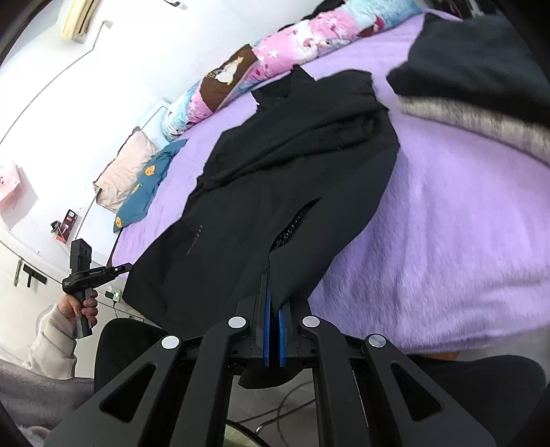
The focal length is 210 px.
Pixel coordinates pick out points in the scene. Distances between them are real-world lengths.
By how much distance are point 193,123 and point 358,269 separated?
151.5 cm

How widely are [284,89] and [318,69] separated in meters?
0.216

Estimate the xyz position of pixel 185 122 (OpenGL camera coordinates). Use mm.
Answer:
(-631, 774, -1301)

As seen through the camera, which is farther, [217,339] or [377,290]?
[377,290]

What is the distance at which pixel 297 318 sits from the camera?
0.084m

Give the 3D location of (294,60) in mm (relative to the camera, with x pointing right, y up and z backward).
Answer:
(101, 790, -750)

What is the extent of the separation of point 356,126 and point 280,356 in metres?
0.368

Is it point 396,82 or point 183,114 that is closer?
point 396,82

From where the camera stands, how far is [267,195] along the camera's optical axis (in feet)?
1.291

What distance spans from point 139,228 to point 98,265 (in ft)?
2.018

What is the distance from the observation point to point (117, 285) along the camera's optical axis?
4.079 feet

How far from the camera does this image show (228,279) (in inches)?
14.26

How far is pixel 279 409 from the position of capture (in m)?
0.564

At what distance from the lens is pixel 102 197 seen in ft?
3.617

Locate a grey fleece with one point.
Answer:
[474, 119]

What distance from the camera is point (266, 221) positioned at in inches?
14.17

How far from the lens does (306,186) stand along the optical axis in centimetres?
33.6

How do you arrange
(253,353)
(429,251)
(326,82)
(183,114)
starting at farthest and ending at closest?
(183,114) → (326,82) → (429,251) → (253,353)
